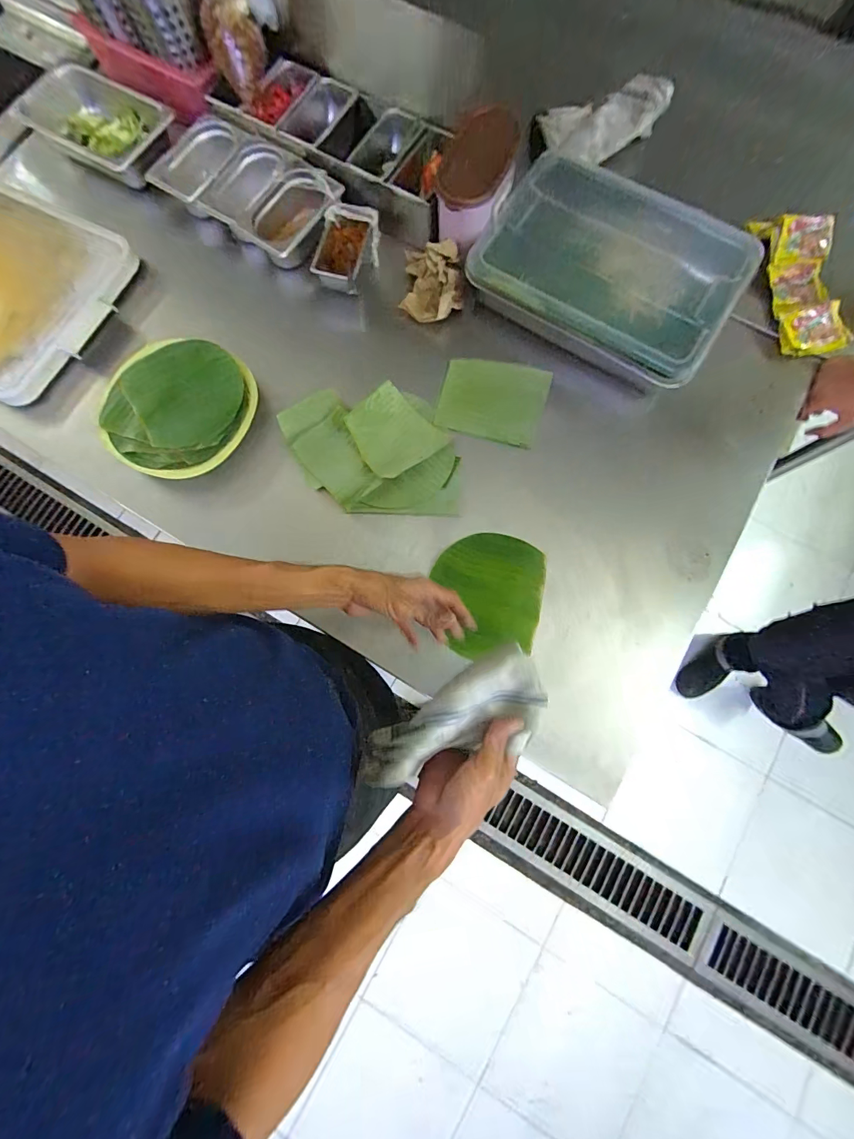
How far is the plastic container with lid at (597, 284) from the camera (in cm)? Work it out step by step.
Edges: (497, 214), (724, 327)
Actual size: about 41.0 cm
Apparent size = sqrt((724 - 497)^2 + (327 - 214)^2) = 254 px
Focal length: about 410 px
Distance from the camera = focal length * actual size / apparent size = 410 * 41.0 / 254 = 66.2 cm
